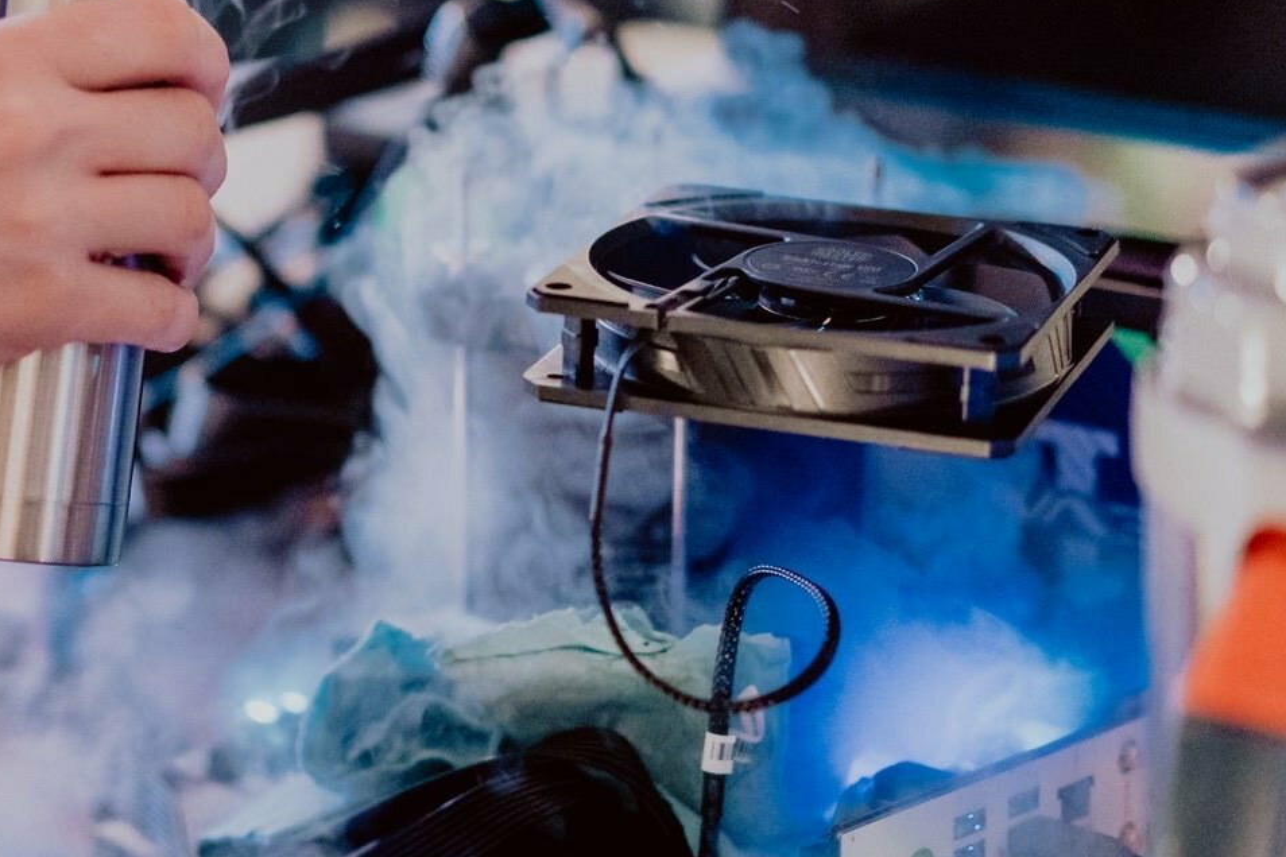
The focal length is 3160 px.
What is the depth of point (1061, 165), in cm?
98.1
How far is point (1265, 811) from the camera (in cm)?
57.7
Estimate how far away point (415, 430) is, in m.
0.960
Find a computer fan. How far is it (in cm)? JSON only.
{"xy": [828, 318], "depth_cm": 77.4}
